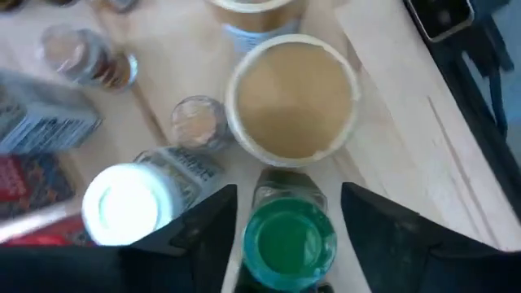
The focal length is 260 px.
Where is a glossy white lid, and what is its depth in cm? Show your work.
Pixel: (133, 202)
Edges: (85, 224), (169, 178)
Apparent size = √((169 - 85)² + (224 - 178)²) = 96 px
Physical size ≈ 4.7 cm
Distance from the camera = focal length · physical size / apparent size = 260 · 4.7 / 96 = 12.7 cm
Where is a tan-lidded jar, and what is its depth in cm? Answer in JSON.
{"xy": [256, 19], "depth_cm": 12.3}
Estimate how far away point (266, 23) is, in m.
0.127
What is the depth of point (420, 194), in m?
0.224
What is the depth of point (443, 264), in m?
0.052
